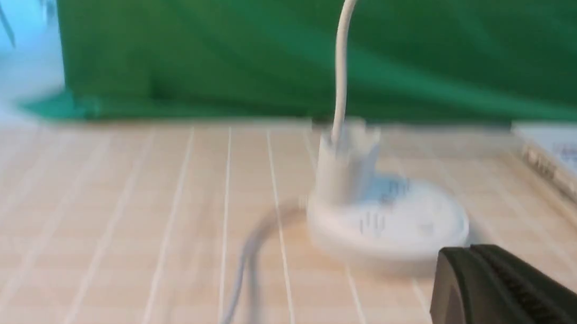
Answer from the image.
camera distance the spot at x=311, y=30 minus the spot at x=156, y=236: 25 cm.
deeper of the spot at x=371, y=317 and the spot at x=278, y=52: The spot at x=278, y=52.
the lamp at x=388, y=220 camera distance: 36 cm.
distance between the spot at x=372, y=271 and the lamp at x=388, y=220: 4 cm.
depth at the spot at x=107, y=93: 63 cm.
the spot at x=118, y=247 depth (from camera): 36 cm.
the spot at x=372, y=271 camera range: 36 cm.
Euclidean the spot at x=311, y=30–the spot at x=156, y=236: 36 cm.
